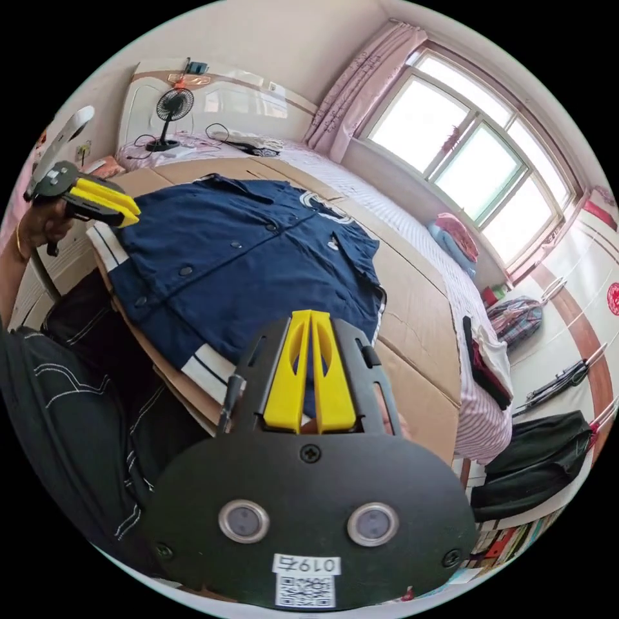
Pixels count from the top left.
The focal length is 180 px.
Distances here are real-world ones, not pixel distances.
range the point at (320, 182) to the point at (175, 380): 143.6 cm
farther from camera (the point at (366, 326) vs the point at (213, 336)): the point at (366, 326)
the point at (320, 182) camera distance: 113.3 cm
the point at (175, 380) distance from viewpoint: 22.5 cm
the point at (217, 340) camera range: 27.3 cm
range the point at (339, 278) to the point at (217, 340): 36.0 cm
